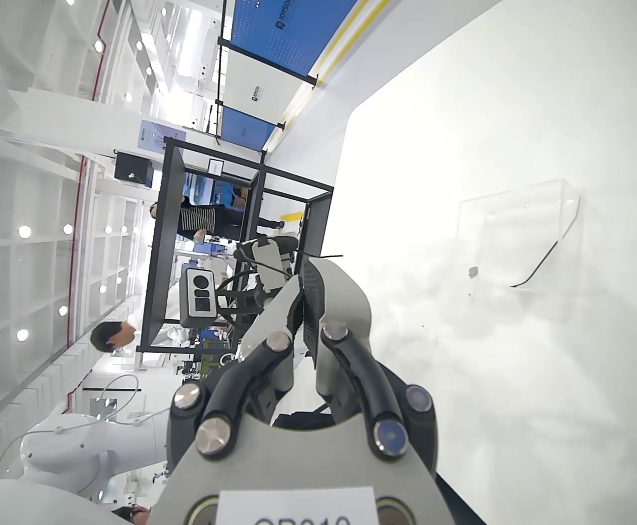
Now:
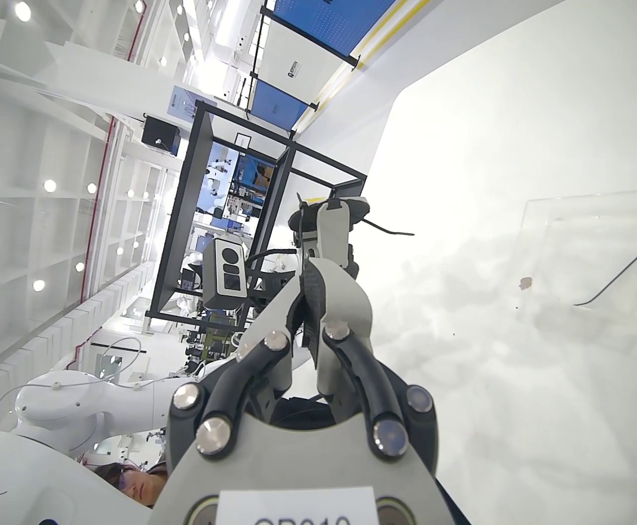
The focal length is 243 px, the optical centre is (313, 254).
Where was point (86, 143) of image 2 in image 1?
[58, 185]
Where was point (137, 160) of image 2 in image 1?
[112, 196]
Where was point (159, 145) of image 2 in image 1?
[133, 179]
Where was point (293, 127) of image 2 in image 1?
[264, 147]
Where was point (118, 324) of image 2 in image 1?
[108, 365]
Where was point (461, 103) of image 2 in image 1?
[404, 117]
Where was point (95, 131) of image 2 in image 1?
[66, 171]
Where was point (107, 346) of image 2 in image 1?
[101, 389]
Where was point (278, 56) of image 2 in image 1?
[241, 82]
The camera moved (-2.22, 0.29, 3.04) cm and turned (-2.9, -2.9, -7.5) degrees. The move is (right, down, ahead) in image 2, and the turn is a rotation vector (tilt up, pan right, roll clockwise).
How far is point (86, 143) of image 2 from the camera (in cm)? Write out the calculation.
Match in image 1: (58, 185)
Lens distortion: too large to triangulate
Depth by eye ≈ 318.2 cm
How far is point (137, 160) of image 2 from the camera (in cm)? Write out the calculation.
Match in image 1: (112, 196)
Lens distortion: too large to triangulate
Depth by eye ≈ 411.3 cm
